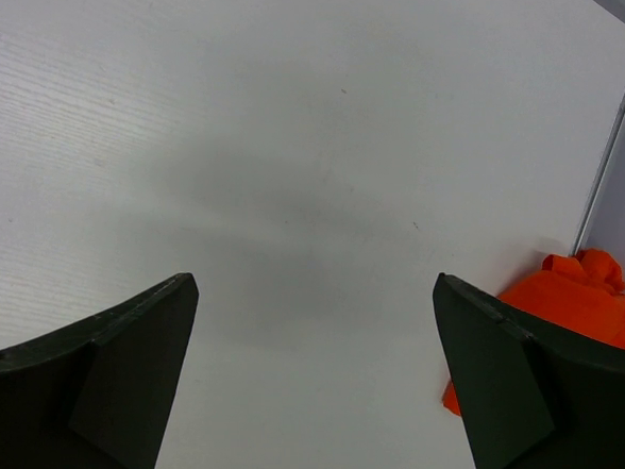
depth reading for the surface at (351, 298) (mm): 332
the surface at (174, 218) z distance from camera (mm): 276
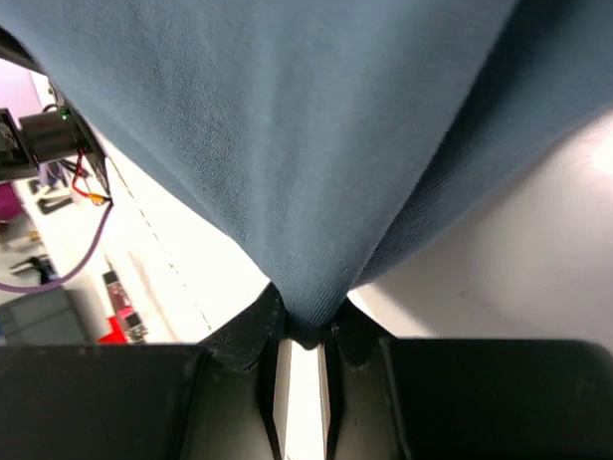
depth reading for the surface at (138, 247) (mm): 531
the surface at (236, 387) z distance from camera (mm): 46
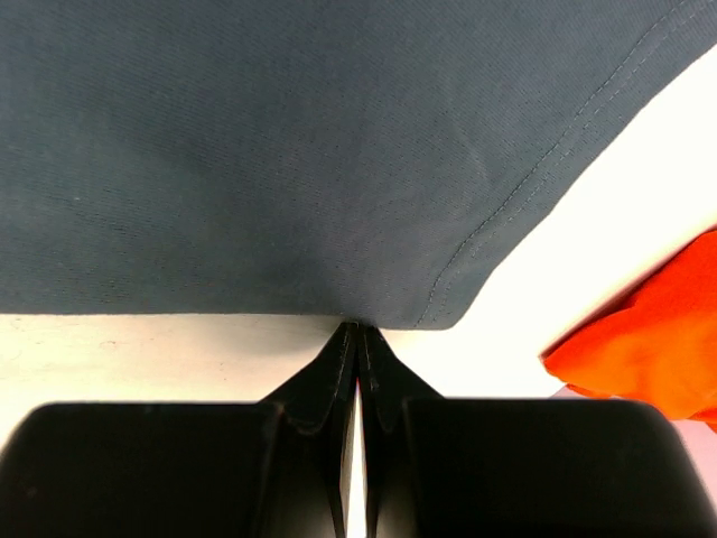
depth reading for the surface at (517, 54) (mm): 95
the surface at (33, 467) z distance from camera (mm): 31
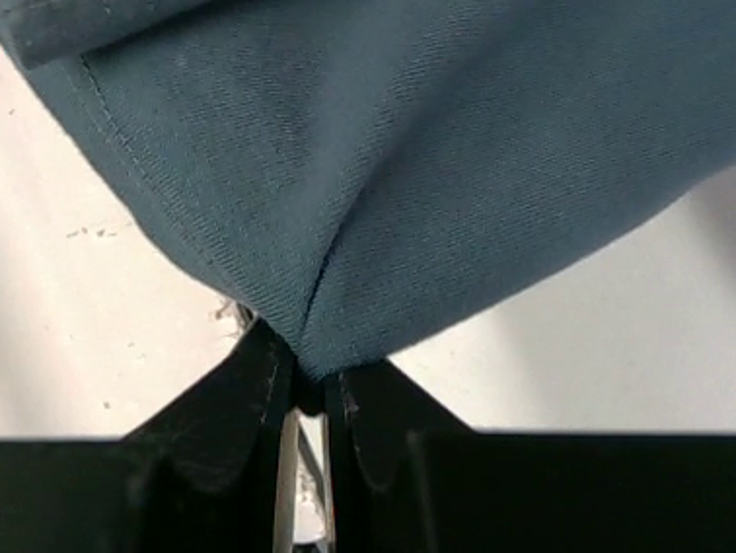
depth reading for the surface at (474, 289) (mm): 127
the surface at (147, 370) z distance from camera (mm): 404
